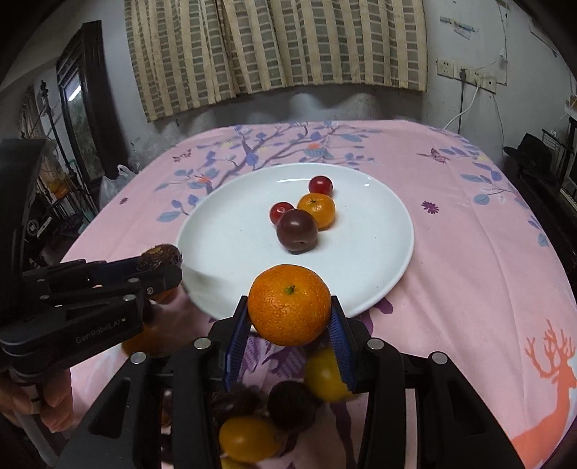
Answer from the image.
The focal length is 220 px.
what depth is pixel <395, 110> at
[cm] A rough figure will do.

about 78 centimeters

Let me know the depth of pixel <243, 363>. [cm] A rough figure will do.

about 16 centimeters

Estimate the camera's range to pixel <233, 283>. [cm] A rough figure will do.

about 21 centimeters

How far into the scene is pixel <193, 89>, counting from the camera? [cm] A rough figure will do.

about 74 centimeters

